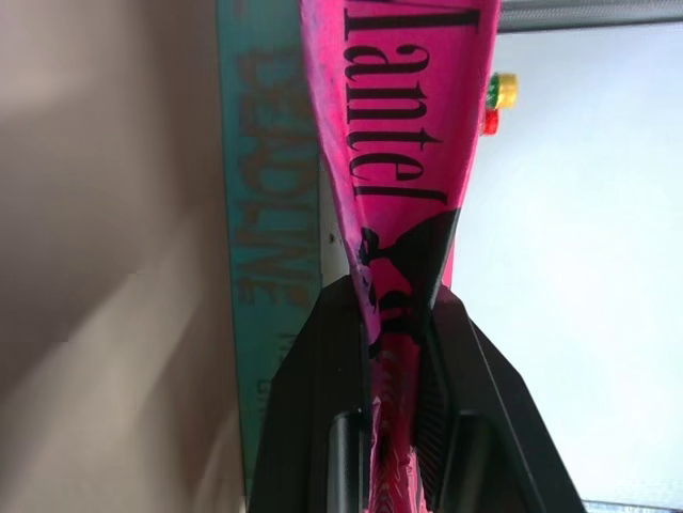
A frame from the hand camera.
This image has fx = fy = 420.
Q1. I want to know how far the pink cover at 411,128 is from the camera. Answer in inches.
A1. From the lens, the pink cover at 411,128 is about 2.7 inches away.

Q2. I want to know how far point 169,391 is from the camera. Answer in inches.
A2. From the lens, point 169,391 is about 4.1 inches away.

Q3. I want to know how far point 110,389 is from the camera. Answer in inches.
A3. From the lens, point 110,389 is about 3.4 inches away.

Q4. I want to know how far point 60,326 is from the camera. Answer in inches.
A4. From the lens, point 60,326 is about 2.9 inches away.

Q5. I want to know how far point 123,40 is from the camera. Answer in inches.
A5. From the lens, point 123,40 is about 3.3 inches away.

